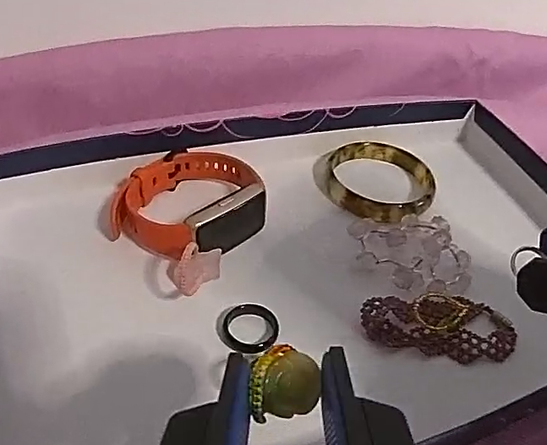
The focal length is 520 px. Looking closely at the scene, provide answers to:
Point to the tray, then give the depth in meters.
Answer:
[42, 280], 0.213 meters

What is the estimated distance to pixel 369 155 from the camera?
302 millimetres

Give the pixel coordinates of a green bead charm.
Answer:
[289, 394]

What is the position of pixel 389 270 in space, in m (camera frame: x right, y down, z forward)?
(0.053, 0.022, 0.234)

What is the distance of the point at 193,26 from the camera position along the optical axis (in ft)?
1.081

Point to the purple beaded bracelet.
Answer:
(435, 328)

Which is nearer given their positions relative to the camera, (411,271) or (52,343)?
(52,343)

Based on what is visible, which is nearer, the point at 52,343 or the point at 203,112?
the point at 52,343

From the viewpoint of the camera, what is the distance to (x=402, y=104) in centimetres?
29.9

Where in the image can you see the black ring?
(251,326)

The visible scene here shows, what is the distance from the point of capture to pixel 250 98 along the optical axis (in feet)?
1.135

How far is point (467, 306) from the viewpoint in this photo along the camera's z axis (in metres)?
0.220

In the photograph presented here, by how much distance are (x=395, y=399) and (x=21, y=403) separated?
0.141 meters

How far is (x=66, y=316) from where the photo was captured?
20.0 cm

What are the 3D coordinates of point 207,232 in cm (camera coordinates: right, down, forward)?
(-2.8, 0.4, 21.9)

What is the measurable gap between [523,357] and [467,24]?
12.01 inches

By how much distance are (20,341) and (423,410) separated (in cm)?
16.1

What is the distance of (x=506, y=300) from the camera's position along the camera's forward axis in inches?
8.97

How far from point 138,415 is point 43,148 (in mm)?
142

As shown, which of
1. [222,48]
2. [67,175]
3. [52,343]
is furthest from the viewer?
[222,48]

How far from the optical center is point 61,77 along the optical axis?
0.298 metres
